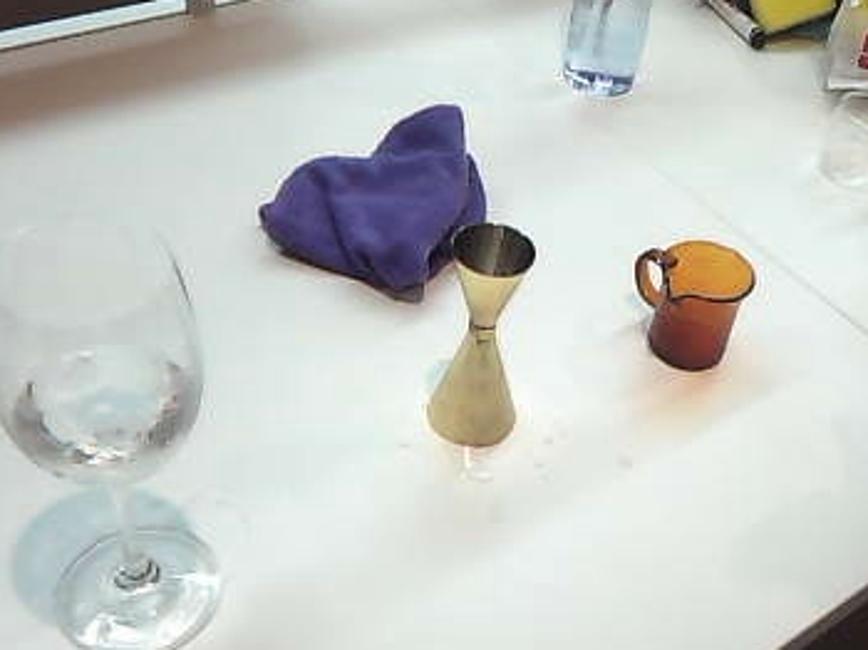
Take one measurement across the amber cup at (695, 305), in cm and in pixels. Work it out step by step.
True size ≈ 7.9 cm
Endpoints: (695, 241), (695, 368)
Size in pixels = 368 - 241 = 127 px
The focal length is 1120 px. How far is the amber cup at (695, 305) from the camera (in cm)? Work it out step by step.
Distance from the camera = focal length × true size / size in pixels = 1120 × 7.9 / 127 = 69.7 cm
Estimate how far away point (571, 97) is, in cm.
92.8
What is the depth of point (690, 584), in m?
0.595
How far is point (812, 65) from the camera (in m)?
1.023
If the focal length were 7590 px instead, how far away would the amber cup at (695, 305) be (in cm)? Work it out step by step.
Distance from the camera = focal length × true size / size in pixels = 7590 × 7.9 / 127 = 472.1 cm
